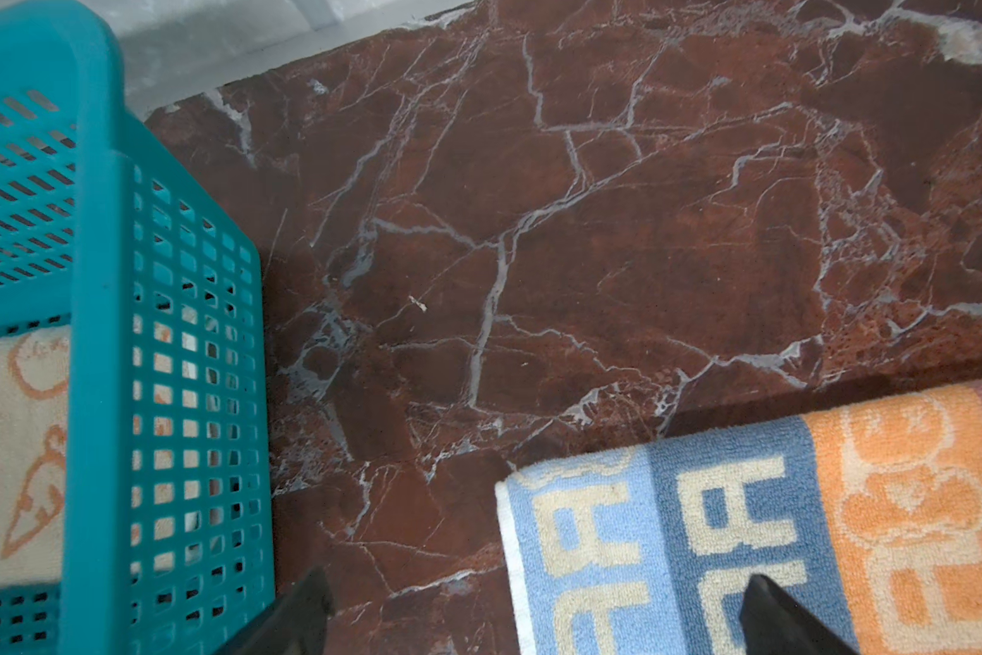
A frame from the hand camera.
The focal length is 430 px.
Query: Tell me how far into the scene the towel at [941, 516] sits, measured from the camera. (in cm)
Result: 16.4
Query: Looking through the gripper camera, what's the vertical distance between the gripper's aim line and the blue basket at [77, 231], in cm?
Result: up 6.3
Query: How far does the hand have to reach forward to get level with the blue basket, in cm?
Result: 6.8
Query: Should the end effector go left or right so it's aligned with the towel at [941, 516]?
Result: right
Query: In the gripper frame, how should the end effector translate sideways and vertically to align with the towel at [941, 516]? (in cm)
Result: right 15.9, down 3.7
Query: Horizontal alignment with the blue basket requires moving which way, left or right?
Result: left
